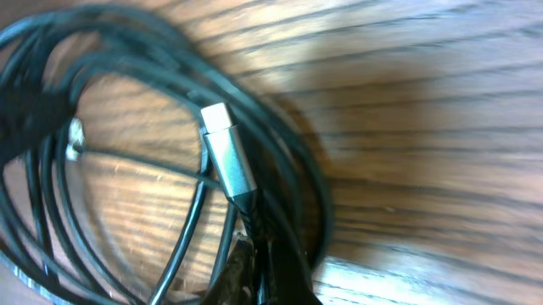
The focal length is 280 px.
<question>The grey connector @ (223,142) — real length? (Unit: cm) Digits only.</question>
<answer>2.8</answer>
